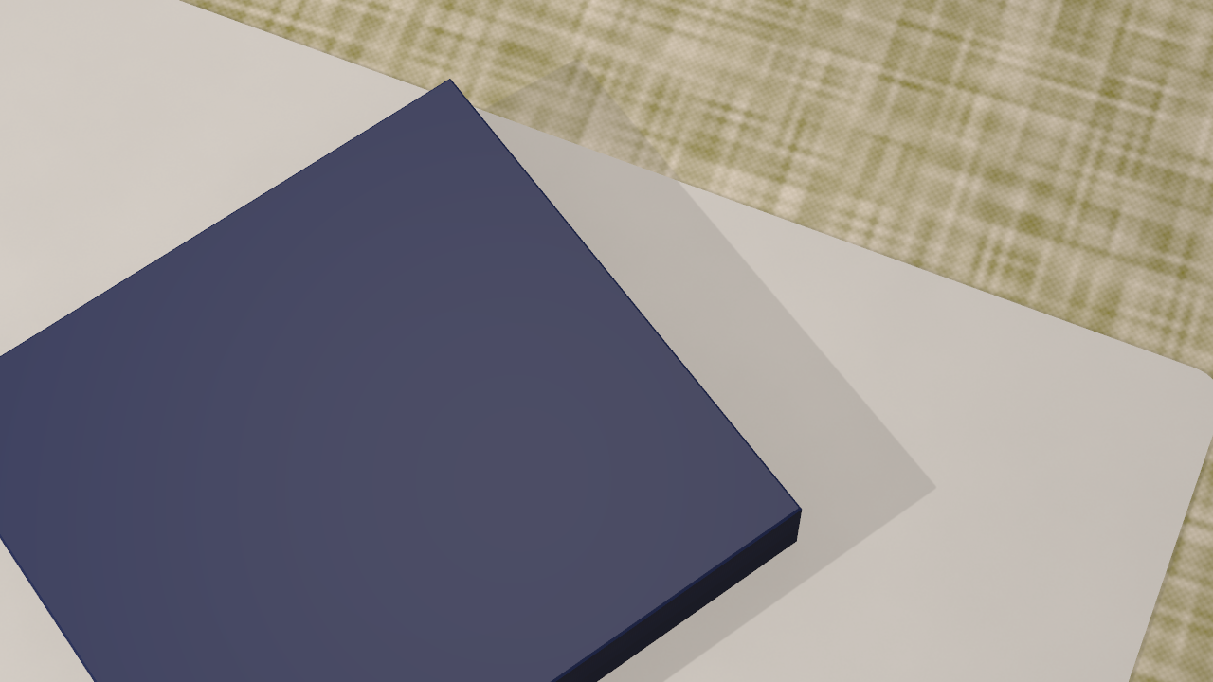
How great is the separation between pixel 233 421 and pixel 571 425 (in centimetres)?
11.2

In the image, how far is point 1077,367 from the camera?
82.1 cm

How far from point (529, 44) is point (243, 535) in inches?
8.90

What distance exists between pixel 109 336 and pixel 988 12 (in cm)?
34.4

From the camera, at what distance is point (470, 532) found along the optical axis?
76.4 centimetres

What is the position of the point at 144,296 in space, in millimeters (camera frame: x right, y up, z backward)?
(-156, 15, -802)

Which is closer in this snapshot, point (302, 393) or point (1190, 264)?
point (302, 393)

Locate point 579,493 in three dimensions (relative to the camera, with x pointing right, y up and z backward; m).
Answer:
(-0.009, -0.049, -0.770)

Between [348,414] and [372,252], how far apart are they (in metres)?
0.060

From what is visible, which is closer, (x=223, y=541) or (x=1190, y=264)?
(x=223, y=541)

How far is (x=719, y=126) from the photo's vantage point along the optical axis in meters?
0.865

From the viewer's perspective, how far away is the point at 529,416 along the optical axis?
2.564 ft

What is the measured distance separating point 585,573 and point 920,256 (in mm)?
178

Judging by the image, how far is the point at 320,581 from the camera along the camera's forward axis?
2.488 feet

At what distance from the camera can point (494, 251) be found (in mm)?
808

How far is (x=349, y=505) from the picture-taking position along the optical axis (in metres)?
0.769

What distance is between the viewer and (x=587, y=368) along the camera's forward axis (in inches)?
31.04

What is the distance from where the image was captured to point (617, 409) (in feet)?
2.566

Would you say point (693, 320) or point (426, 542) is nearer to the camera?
point (426, 542)

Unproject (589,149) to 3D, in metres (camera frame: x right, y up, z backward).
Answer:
(-0.006, 0.070, -0.860)

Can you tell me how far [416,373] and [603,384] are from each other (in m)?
0.062
